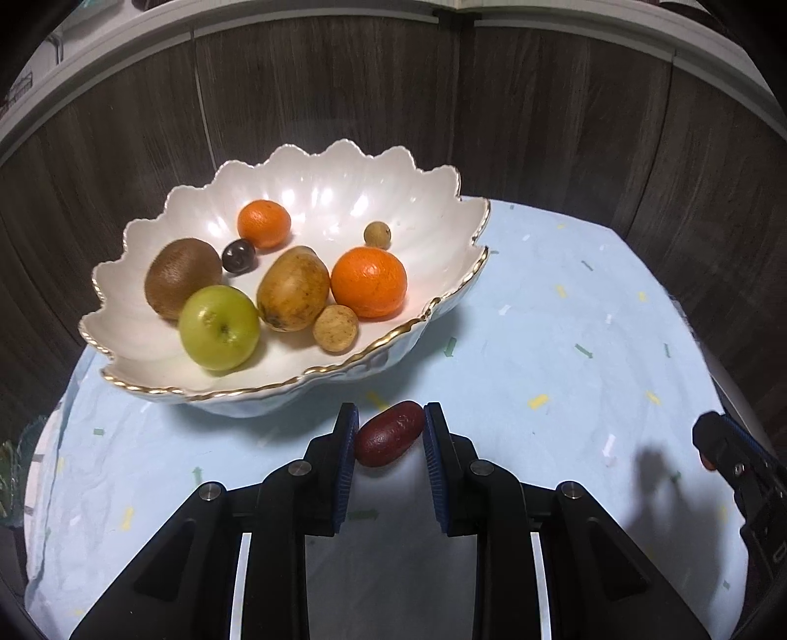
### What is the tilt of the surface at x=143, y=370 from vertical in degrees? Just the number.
24

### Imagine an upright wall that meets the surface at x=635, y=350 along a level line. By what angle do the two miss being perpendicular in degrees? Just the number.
0

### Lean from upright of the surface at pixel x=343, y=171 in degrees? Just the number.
37

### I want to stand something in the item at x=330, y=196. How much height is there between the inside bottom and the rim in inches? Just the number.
2.5

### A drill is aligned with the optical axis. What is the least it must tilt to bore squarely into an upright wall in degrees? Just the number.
47

